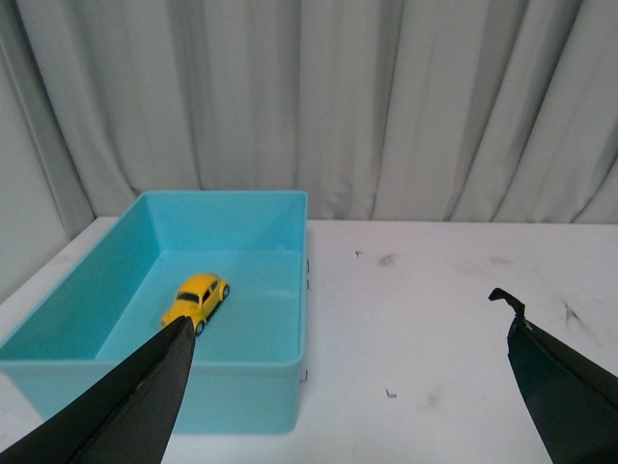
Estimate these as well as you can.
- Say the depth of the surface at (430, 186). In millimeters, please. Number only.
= 583
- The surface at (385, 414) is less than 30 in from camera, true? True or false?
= True
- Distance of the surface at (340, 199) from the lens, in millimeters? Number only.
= 593
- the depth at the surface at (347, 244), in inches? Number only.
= 25.0
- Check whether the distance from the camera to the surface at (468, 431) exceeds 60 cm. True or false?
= False
